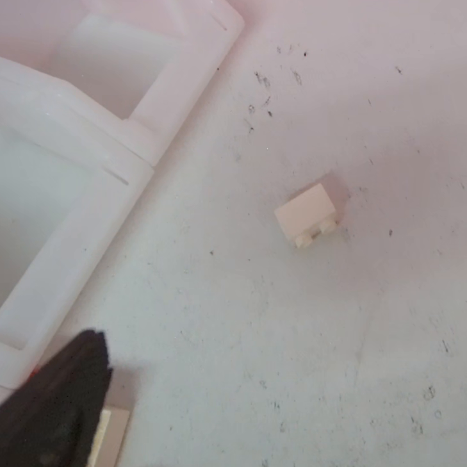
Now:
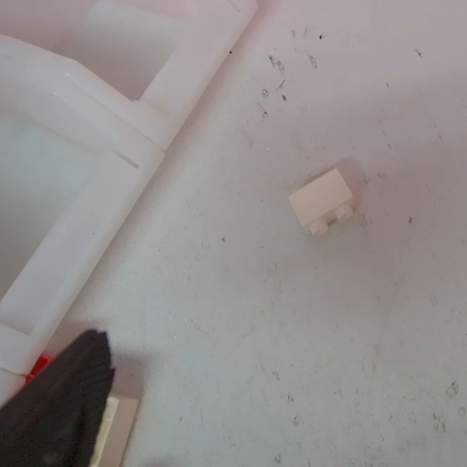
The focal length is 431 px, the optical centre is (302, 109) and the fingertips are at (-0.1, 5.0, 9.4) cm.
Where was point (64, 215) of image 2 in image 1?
[55, 232]
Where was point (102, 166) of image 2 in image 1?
[93, 183]
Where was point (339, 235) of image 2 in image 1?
[323, 248]
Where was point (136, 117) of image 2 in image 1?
[126, 135]
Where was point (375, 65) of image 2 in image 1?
[357, 82]
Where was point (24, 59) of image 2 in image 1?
[15, 80]
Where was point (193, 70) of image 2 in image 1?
[182, 88]
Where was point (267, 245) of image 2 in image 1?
[254, 257]
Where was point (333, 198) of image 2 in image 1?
[317, 212]
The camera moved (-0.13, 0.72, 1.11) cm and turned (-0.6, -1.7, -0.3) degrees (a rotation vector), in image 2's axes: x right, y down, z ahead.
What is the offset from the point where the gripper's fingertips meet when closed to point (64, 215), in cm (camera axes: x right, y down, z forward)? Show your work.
Same point in image 1: (55, 232)
Lens distortion: small
With the camera's turn undone = (55, 232) rotated by (0.6, 1.7, 0.3) degrees = (72, 224)
Parallax in y = 224 - 215 = 9 px, too small to triangulate
Estimated depth ≈ 22.6 cm
Right of the camera ≈ -12.5 cm
Down from the camera ≈ 5.2 cm
From the fingertips = (right, down, depth) - fingertips = (-12.5, 5.2, 22.6) - (-0.1, 5.0, 9.4) = (-12.4, 0.2, 13.2) cm
Between the fingers? no
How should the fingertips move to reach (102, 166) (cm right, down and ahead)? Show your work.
Same point in image 1: (93, 183)
Lens distortion: small, but non-square pixels can throw off triangulation
Estimated depth ≈ 23.8 cm
Right of the camera ≈ -11.0 cm
Down from the camera ≈ 3.0 cm
From the fingertips = (right, down, depth) - fingertips = (-11.0, 3.0, 23.8) - (-0.1, 5.0, 9.4) = (-10.9, -2.0, 14.4) cm
Between the fingers? no
